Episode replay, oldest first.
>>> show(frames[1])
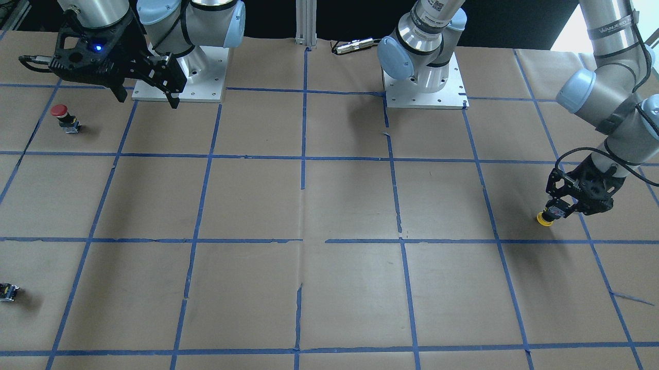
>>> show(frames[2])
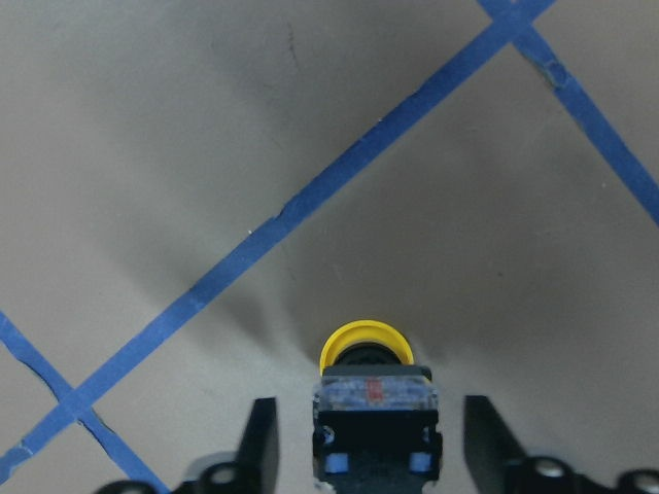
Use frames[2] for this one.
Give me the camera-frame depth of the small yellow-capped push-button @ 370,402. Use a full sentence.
From where the picture was taken, the small yellow-capped push-button @ 370,402 is about 5.4 in away.
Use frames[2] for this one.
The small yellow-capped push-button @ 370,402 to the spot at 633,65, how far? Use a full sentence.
Between the small yellow-capped push-button @ 370,402 and the spot at 633,65, the distance is 6.6 in.
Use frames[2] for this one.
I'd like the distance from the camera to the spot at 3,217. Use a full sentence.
Looking through the camera, the spot at 3,217 is about 8.0 in away.
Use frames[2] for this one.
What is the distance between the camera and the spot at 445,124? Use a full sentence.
From the lens, the spot at 445,124 is about 7.6 in away.
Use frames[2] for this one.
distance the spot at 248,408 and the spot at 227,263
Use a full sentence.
The direct distance between the spot at 248,408 and the spot at 227,263 works out to 2.5 in.
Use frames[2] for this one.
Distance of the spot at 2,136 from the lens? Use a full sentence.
The distance between the lens and the spot at 2,136 is 7.8 in.
